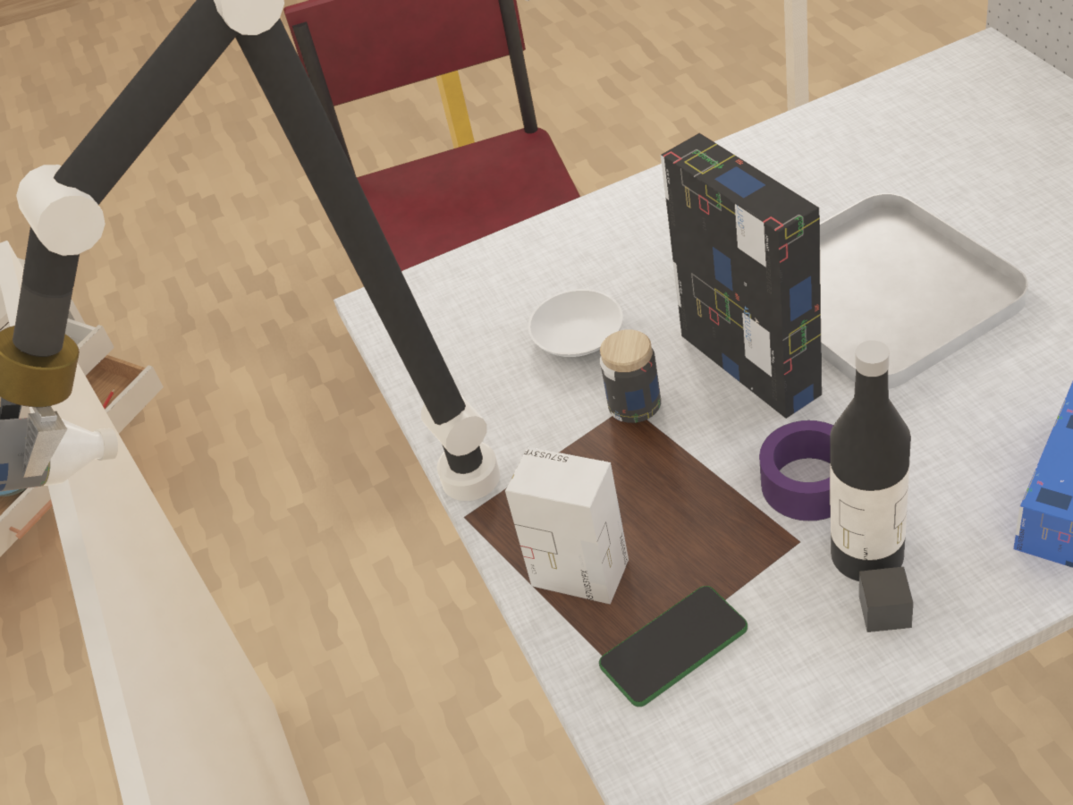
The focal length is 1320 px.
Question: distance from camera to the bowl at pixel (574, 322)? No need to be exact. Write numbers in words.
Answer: one hundred seventy-three centimetres

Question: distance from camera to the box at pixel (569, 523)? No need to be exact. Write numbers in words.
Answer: one hundred thirty-three centimetres

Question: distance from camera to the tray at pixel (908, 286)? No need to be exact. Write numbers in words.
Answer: one hundred sixty-eight centimetres

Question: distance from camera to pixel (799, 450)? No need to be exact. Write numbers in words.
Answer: one hundred fifty centimetres

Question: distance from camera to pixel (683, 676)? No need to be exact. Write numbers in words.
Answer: one hundred thirty-four centimetres

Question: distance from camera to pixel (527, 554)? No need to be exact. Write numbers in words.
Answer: one hundred forty centimetres

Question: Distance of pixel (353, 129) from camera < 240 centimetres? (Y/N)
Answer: N

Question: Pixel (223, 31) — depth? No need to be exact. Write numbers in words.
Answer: one hundred seven centimetres

